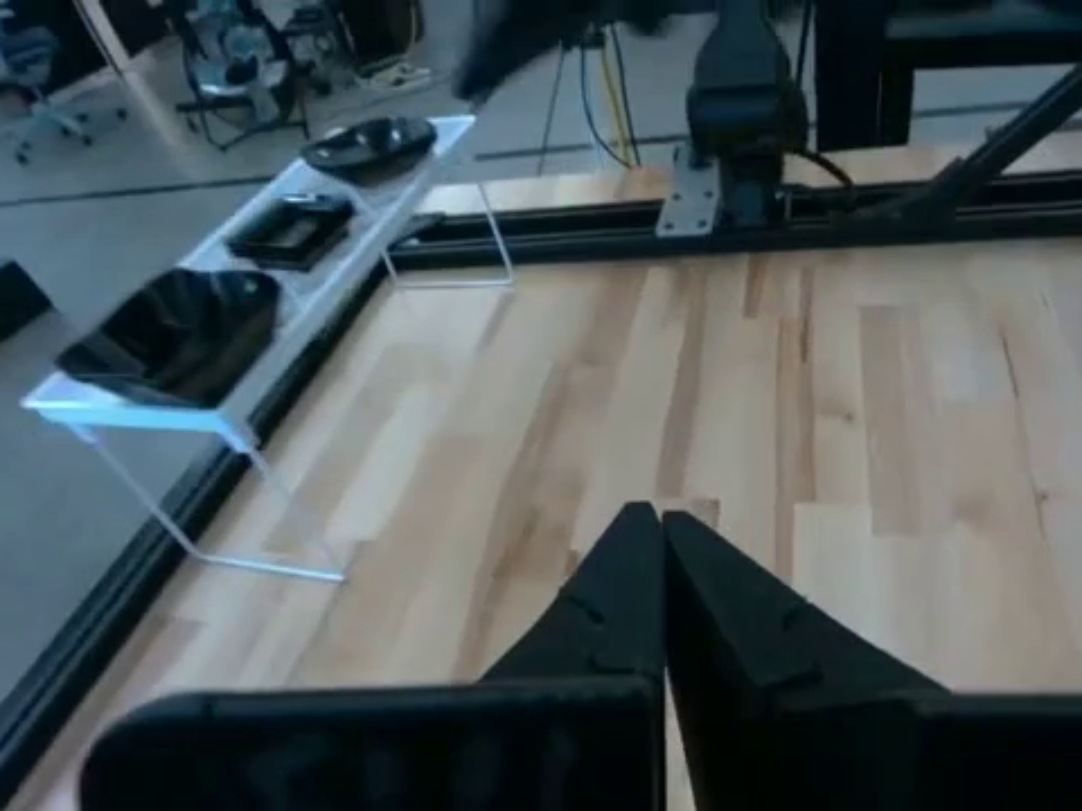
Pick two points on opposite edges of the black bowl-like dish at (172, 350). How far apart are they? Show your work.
Physical size ≈ 9.4 cm
Opposite edges: (89, 334), (272, 340)
Apparent size = √((272 - 89)² + (340 - 334)²) = 183 px
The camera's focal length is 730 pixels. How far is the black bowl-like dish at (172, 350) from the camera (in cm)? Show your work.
Distance = focal length × physical size / apparent size = 730 × 9.4 / 183 = 37.5 cm
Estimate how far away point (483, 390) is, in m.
0.57
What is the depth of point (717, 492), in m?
0.46
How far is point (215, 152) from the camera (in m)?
3.52
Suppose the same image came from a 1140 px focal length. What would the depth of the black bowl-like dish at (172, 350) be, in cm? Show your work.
Distance = focal length × physical size / apparent size = 1140 × 9.4 / 183 = 58.6 cm
